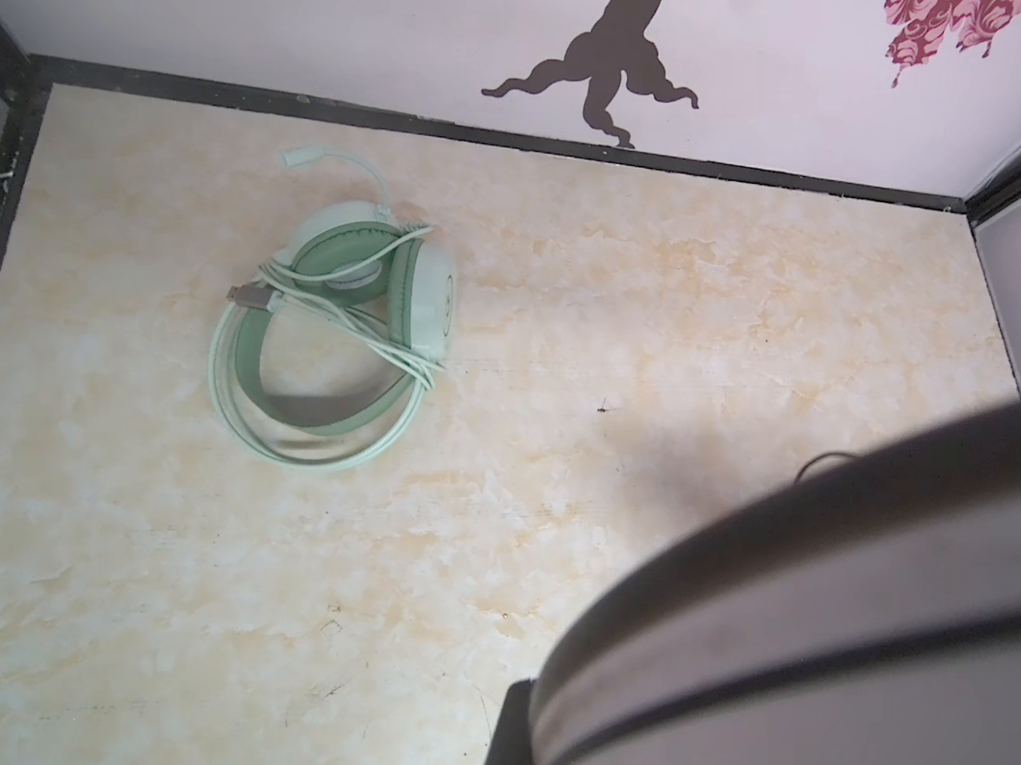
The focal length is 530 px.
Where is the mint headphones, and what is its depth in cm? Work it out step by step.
Pixel: (349, 260)
Endpoints: (251, 283), (441, 358)
Apparent span = √((441 − 251)² + (358 − 283)²) = 204 px
Actual span ≈ 16.1 cm
Depth = focal length × actual span ÷ apparent span = 530 × 16.1 ÷ 204 = 41.8 cm
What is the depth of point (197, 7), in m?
0.490
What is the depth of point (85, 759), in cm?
37.5
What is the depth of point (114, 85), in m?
0.525
